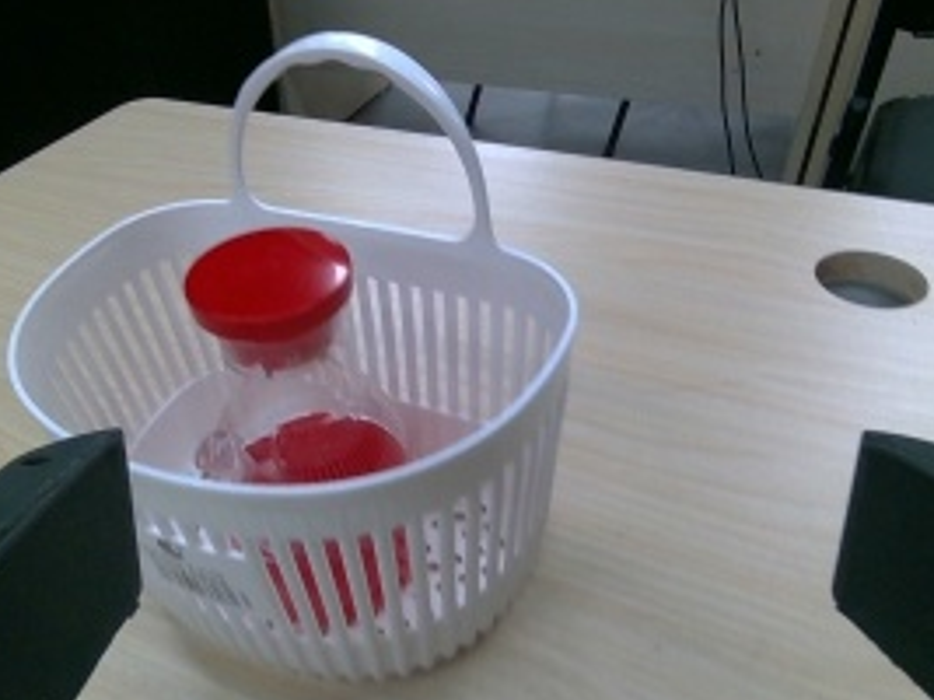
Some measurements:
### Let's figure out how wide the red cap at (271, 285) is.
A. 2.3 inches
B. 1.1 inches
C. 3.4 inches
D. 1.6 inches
D

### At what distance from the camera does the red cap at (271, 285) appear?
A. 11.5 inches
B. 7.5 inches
B

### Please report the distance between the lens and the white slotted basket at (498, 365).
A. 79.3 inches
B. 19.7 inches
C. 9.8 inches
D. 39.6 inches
C

